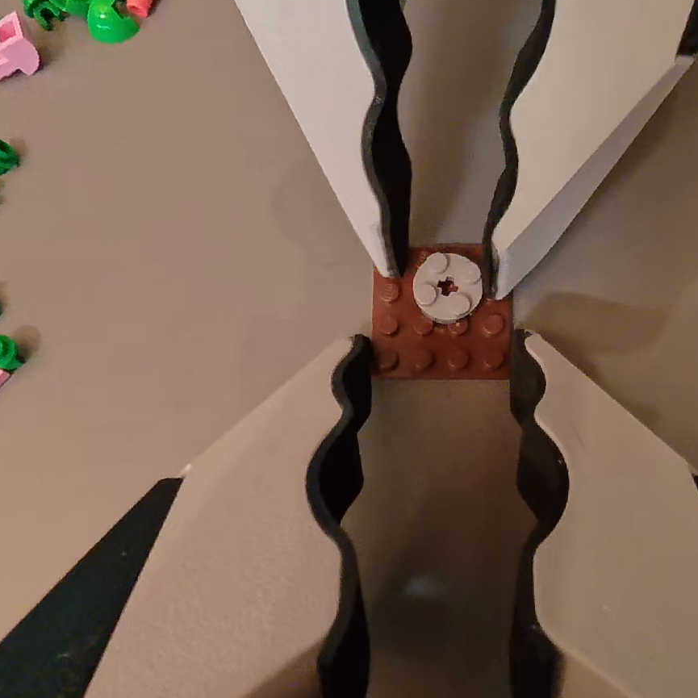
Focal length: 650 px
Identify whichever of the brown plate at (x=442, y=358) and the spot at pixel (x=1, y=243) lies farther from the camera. spot at pixel (x=1, y=243)
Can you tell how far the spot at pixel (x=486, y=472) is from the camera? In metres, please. 0.142
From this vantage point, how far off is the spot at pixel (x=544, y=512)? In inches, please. 3.9
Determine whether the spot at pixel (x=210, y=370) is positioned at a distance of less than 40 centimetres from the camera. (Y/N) Y
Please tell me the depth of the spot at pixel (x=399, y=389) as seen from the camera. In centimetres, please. 15.1
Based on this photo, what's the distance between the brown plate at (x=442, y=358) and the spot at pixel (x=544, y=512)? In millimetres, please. 56
